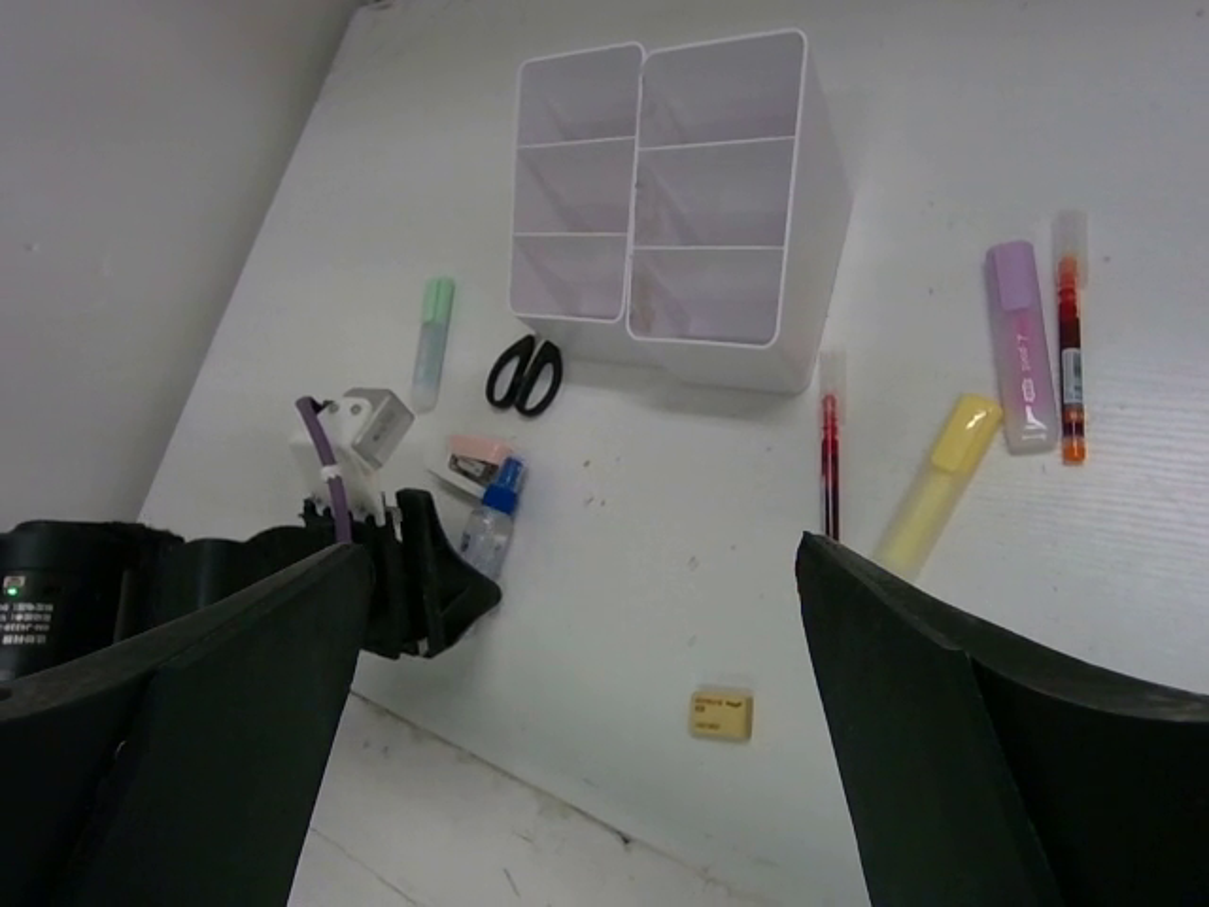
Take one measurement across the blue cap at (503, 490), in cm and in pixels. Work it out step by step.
Real span ≈ 3.7 cm
Endpoints: (496, 508), (517, 460)
Apparent span = √((517 - 496)² + (508 - 460)²) = 52 px
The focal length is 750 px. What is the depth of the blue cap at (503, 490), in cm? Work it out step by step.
Distance = focal length × real span / apparent span = 750 × 3.7 / 52 = 53.4 cm
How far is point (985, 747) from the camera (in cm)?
7.5
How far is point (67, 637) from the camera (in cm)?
30.3
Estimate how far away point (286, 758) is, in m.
0.111
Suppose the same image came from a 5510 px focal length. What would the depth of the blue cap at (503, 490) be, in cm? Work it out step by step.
Distance = focal length × real span / apparent span = 5510 × 3.7 / 52 = 392.1 cm
